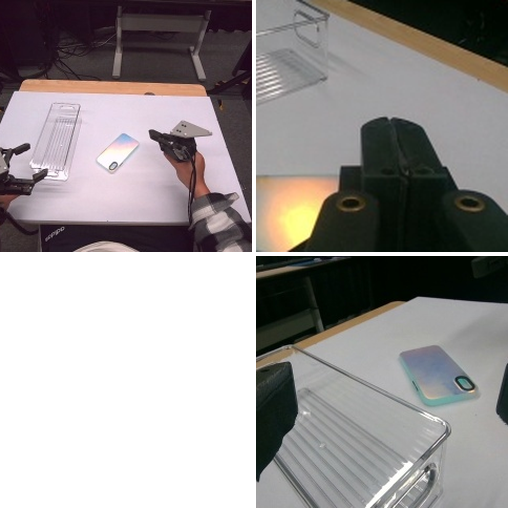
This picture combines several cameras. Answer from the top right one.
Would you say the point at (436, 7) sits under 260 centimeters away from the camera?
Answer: yes
